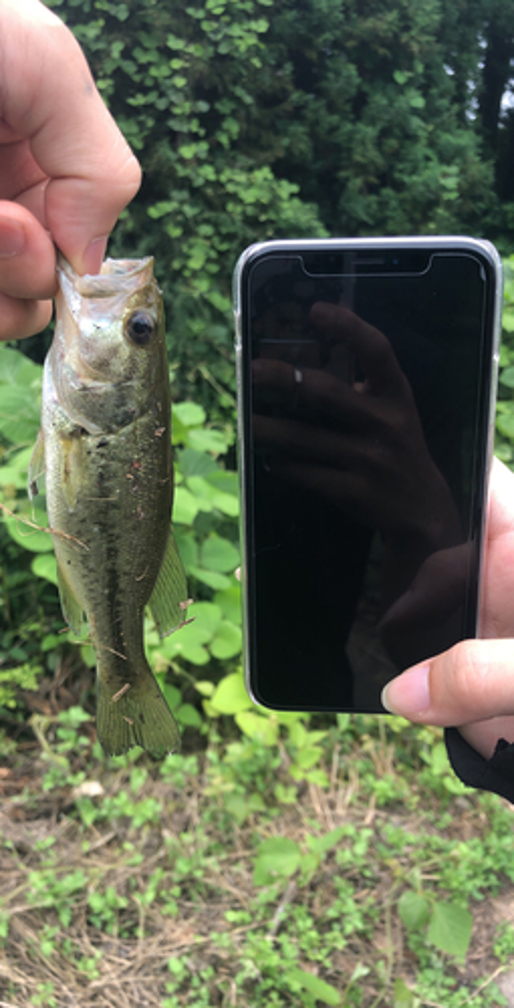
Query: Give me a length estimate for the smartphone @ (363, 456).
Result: 15.2 centimetres
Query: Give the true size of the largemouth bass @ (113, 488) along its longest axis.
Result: 14.0 centimetres
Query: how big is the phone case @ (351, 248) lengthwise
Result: 14.3 centimetres
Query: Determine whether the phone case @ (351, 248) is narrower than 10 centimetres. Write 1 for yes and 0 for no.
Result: 1
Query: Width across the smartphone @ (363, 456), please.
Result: 7.9 centimetres
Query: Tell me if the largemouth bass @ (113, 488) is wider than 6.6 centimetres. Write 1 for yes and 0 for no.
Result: 0
